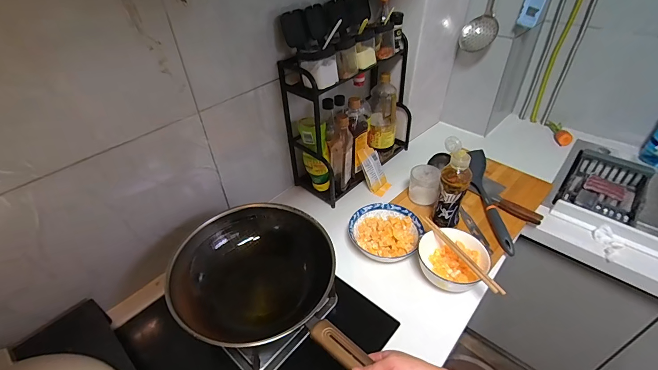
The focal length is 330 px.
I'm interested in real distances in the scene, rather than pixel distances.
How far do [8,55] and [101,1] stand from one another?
14.6 centimetres

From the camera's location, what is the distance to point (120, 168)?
0.610 meters

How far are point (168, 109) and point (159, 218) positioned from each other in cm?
24.4

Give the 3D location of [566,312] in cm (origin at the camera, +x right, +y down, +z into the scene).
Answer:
(75.4, 40.4, 103.9)

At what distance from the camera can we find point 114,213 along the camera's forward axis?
643 mm

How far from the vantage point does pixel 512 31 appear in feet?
3.092

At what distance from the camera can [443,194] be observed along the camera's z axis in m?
0.772

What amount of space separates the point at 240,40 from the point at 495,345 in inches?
55.79

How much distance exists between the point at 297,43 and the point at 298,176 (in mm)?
384

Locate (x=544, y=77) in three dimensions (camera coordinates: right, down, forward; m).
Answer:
(0.773, -0.386, 1.176)

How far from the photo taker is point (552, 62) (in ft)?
3.719

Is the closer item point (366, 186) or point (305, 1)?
point (305, 1)

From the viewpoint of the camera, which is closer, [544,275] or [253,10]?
[253,10]

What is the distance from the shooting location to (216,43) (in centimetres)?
66.1

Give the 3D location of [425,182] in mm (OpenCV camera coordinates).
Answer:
(256, -6, 868)

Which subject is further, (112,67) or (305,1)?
(305,1)

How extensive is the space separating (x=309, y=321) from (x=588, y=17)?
4.005 feet

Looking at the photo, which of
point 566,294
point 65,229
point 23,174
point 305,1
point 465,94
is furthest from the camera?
point 465,94

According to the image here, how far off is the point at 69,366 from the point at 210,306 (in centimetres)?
20.8

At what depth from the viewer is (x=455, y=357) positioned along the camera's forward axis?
1.339 meters

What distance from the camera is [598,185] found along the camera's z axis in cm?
104.4

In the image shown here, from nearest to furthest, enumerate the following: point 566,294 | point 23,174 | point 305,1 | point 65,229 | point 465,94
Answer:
point 23,174 → point 65,229 → point 305,1 → point 566,294 → point 465,94

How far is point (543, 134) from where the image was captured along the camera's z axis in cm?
120.2
